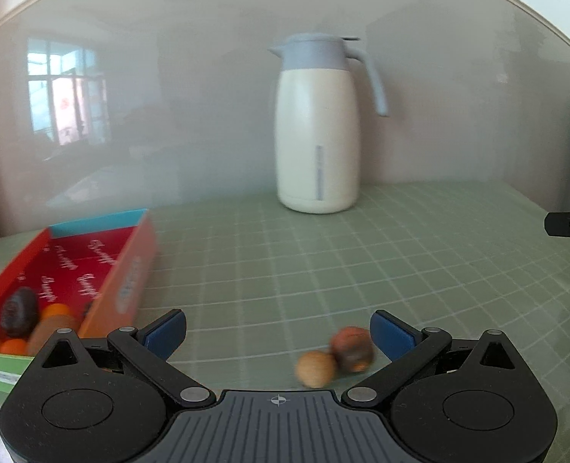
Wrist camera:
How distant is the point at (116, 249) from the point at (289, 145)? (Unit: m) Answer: 0.277 m.
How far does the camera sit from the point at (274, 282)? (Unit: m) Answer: 0.281 m.
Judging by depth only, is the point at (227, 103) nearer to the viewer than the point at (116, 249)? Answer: No.
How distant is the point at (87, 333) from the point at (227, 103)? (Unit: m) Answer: 0.428 m.
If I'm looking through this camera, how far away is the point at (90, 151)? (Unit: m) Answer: 0.445 m.
